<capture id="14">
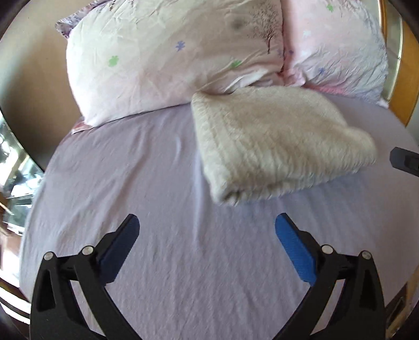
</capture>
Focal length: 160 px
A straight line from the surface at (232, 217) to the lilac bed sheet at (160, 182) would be 9.9 centimetres long.
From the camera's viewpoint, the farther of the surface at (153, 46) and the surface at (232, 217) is the surface at (153, 46).
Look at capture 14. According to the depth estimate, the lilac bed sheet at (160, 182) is 20.3 centimetres from the camera.
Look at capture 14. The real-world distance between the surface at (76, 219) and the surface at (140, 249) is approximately 13.4 centimetres.
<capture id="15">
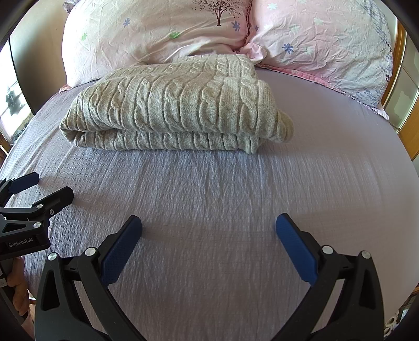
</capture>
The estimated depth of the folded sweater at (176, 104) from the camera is 10.3 centimetres.
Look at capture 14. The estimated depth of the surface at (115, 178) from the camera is 22.3 centimetres.
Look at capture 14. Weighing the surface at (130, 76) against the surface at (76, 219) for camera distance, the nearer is the surface at (76, 219).
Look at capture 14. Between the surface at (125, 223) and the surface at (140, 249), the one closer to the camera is the surface at (125, 223).
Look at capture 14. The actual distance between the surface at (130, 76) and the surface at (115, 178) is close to 18.6 centimetres.
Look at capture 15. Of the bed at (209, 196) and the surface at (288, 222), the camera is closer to the surface at (288, 222).
